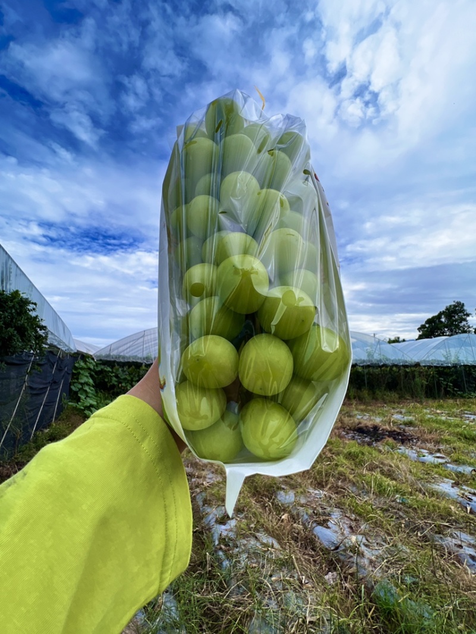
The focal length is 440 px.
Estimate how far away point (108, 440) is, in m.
0.244
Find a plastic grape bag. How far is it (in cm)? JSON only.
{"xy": [250, 293], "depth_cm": 23.4}
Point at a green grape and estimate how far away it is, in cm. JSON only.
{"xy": [319, 354], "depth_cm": 23.8}
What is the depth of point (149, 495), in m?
0.246
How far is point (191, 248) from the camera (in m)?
0.256
